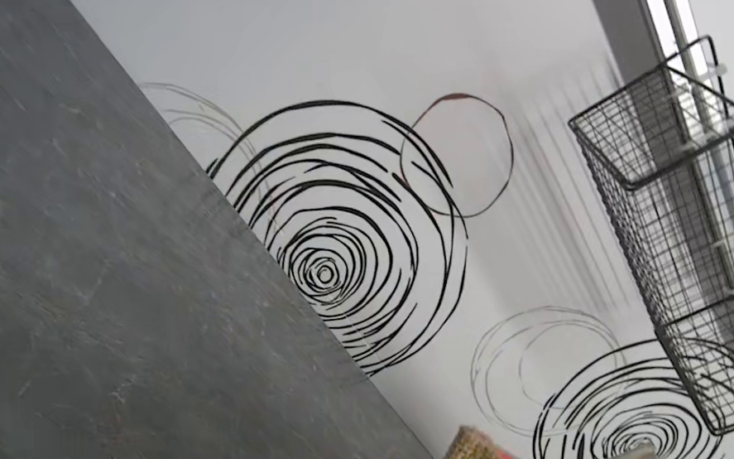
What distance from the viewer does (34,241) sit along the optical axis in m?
0.326

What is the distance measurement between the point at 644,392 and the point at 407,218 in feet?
1.292

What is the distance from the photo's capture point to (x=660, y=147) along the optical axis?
0.546m

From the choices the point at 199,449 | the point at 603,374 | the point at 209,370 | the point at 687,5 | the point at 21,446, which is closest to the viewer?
the point at 21,446

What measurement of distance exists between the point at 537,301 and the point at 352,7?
1.192 ft

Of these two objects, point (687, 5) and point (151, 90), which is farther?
point (151, 90)

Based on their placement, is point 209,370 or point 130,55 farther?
point 130,55

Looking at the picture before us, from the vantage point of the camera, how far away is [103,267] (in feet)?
1.190

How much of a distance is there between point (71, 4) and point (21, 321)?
30.6 cm

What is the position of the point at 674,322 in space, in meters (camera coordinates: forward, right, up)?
(0.596, 0.336, -0.098)

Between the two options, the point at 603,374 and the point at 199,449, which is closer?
the point at 199,449

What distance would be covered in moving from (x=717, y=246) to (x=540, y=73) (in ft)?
0.818

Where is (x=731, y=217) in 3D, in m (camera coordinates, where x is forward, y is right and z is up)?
(0.559, 0.363, 0.007)

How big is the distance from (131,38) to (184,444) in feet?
1.210

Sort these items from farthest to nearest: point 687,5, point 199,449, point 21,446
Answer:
point 687,5 → point 199,449 → point 21,446

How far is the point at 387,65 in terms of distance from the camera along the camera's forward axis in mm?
563

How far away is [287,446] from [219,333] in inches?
4.01

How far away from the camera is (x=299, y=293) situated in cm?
59.3

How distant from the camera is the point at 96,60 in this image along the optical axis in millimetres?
482

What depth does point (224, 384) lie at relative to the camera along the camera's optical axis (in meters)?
0.407

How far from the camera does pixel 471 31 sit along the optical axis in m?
0.550

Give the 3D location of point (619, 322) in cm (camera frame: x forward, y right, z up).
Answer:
(66.6, 30.8, -11.0)

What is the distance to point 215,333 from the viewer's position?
0.429 m
